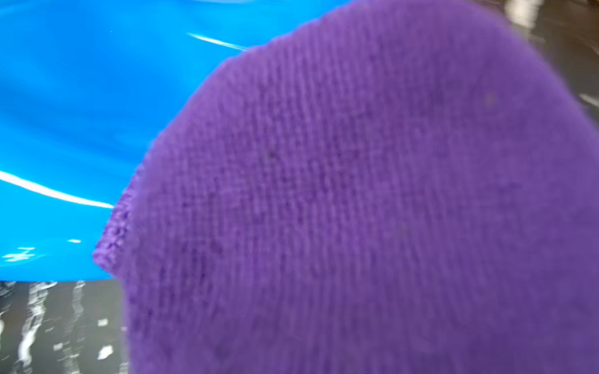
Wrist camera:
Is point (89, 305) further back in the scene than point (535, 7)?
Yes
Which has more distance from the camera: point (474, 369) or point (67, 353)?
Between point (67, 353) and point (474, 369), the more distant from the lens is point (67, 353).
Let me know the depth of point (76, 307).
The z-distance from the camera to point (76, 307) is 291 mm.
